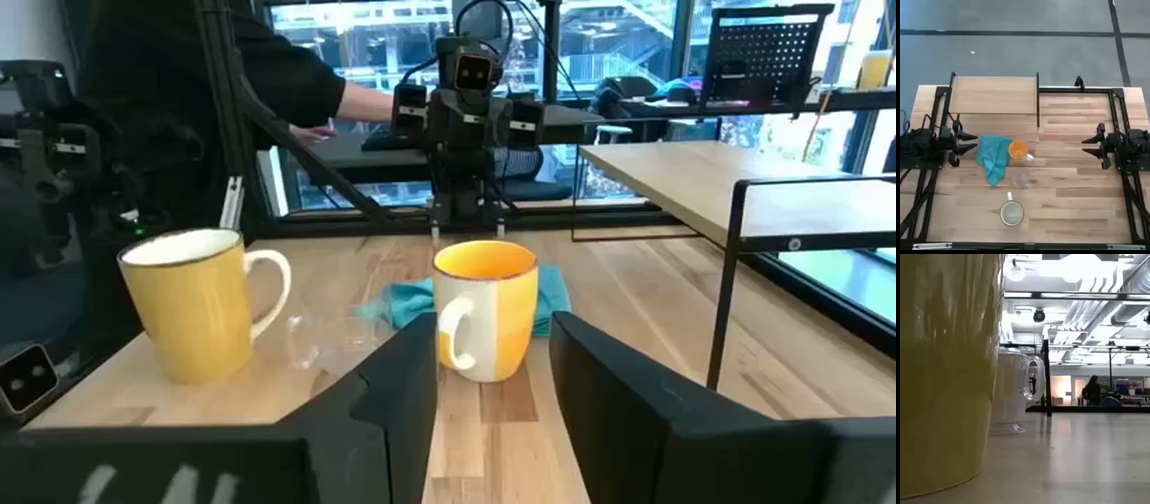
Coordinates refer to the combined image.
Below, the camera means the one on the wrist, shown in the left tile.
the cream-white mug at (x=198, y=300) offset left or right ... 22.7 cm left.
the cream-white mug at (x=198, y=300) z distance from camera ... 37.6 cm.
tool tip to the orange mug at (x=488, y=308) along axis ... 21.1 cm.
